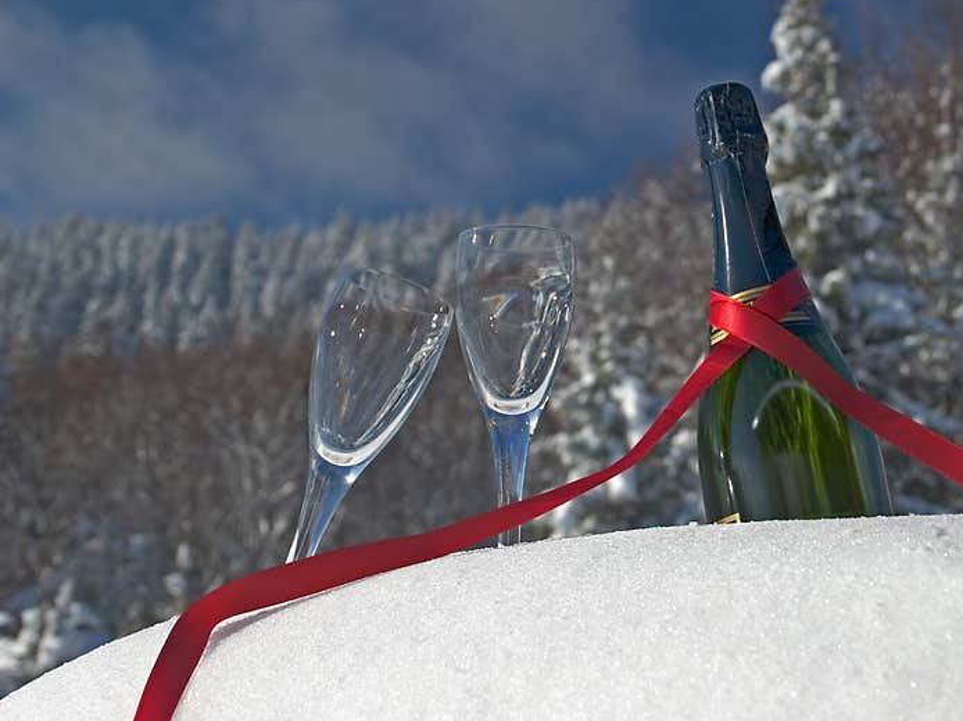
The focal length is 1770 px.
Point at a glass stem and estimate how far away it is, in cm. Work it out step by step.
Location: (511, 461)
Opposite edges: (509, 544), (511, 416)
Size in pixels = √((511 - 509)² + (544 - 416)²) = 128 px
Physical size ≈ 6.5 cm
Depth = focal length · physical size / size in pixels = 1770 · 6.5 / 128 = 89.9 cm
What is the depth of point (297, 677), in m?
0.643
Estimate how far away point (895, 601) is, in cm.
60.5
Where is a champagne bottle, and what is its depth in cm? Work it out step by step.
Location: (758, 391)
Opposite edges: (720, 83), (799, 516)
Size in pixels = √((799 - 720)² + (516 - 83)²) = 440 px
Physical size ≈ 24.1 cm
Depth = focal length · physical size / size in pixels = 1770 · 24.1 / 440 = 96.9 cm
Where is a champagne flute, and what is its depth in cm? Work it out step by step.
Location: (514, 336)
Opposite edges: (508, 544), (516, 228)
Size in pixels = √((516 - 508)² + (544 - 228)²) = 316 px
Physical size ≈ 16.2 cm
Depth = focal length · physical size / size in pixels = 1770 · 16.2 / 316 = 90.7 cm
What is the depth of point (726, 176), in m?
0.938
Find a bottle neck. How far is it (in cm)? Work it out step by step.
Location: (745, 225)
Opposite edges: (736, 154), (752, 289)
Size in pixels = √((752 - 736)² + (289 - 154)²) = 136 px
Physical size ≈ 7.2 cm
Depth = focal length · physical size / size in pixels = 1770 · 7.2 / 136 = 93.7 cm
